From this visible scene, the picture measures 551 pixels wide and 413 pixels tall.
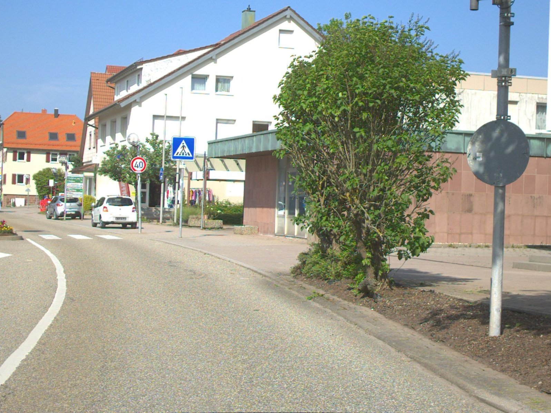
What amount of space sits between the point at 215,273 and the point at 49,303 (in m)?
6.44

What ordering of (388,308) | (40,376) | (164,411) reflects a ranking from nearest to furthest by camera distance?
(164,411), (40,376), (388,308)

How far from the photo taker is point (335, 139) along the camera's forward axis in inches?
629

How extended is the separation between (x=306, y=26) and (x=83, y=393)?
6304 cm

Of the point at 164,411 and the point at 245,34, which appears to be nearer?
the point at 164,411

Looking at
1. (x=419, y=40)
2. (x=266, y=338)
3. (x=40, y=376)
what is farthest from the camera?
(x=419, y=40)

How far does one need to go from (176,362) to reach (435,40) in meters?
7.28

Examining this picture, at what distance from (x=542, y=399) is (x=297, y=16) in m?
63.2

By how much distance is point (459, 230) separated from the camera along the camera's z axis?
3488cm

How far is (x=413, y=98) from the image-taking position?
48.5 ft

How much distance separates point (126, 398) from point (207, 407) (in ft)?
2.27

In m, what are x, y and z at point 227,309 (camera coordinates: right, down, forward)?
(-0.61, 1.30, 14.92)

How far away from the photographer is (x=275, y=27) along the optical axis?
69752mm

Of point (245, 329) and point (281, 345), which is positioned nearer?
point (281, 345)

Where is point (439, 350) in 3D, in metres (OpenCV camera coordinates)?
(1.52, 1.32, 10.92)

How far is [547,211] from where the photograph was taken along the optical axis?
117ft

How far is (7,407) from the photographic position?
26.4 ft

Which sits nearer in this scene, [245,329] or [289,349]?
[289,349]

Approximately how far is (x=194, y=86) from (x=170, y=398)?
199ft

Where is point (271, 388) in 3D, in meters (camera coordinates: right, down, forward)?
(-0.03, 1.38, 9.01)

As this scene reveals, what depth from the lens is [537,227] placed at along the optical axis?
3567 cm

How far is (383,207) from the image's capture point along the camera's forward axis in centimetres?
1567

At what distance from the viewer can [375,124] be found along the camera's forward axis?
16144 millimetres
